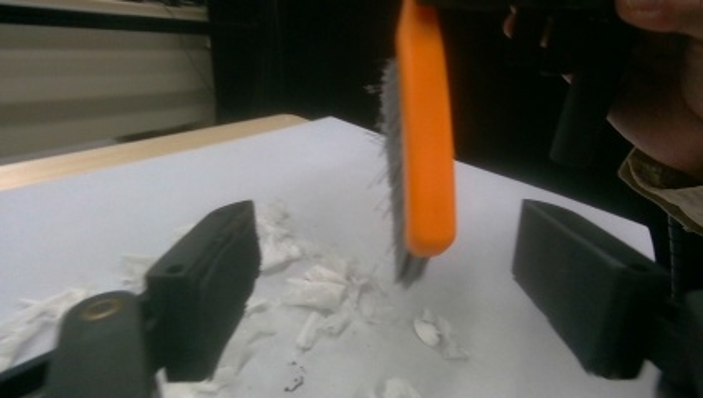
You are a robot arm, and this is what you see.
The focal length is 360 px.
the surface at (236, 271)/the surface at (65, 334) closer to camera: surface at (65, 334)
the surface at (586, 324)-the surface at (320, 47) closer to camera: surface at (586, 324)
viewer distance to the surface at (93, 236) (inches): 10.7
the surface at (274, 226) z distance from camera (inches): 12.4
